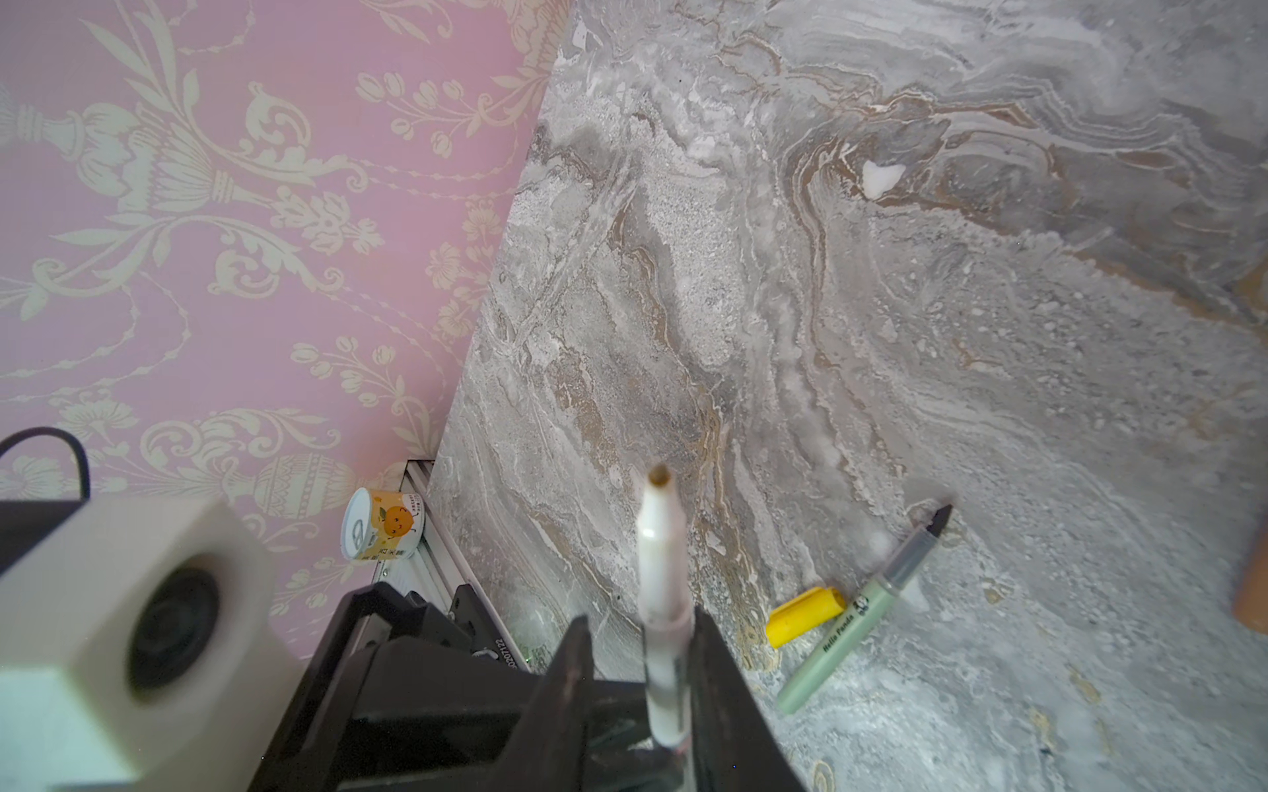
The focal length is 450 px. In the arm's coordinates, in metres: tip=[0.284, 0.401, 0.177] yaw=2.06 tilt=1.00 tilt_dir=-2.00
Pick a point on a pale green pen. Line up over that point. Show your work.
Pale green pen: at (882, 589)
Going straight down, the gripper lands at: (869, 569)
Gap right in the image ≈ 0.007 m
Gap up in the image ≈ -0.006 m
Image right, in the arm's axes = (cos(yaw), sin(yaw)) = (cos(2.06), sin(2.06)) = (-0.470, 0.883)
Image up, in the arm's axes = (-sin(yaw), cos(yaw)) = (-0.883, -0.470)
Move = gap right × image right + gap up × image up = 0.007 × (-0.470, 0.883) + (-0.006) × (-0.883, -0.470) = (0.002, 0.009) m
Target = tip + move = (0.284, 0.401) + (0.002, 0.009) = (0.286, 0.410) m
Distance to move = √(0.002² + 0.009²) = 0.009 m
Already lined up (within 0.02 m)? 0.009 < 0.02, so yes
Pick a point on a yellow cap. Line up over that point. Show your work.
Yellow cap: at (821, 603)
Going straight down, the gripper lands at: (869, 569)
Gap right in the image ≈ -0.021 m
Gap up in the image ≈ -0.015 m
Image right, in the arm's axes = (cos(yaw), sin(yaw)) = (cos(2.06), sin(2.06)) = (-0.470, 0.883)
Image up, in the arm's axes = (-sin(yaw), cos(yaw)) = (-0.883, -0.470)
Move = gap right × image right + gap up × image up = -0.021 × (-0.470, 0.883) + (-0.015) × (-0.883, -0.470) = (0.023, -0.011) m
Target = tip + move = (0.284, 0.401) + (0.023, -0.011) = (0.307, 0.390) m
Distance to move = √(0.023² + (-0.011)²) = 0.025 m
Already lined up (within 0.02 m)? 0.025 ≥ 0.02, so no
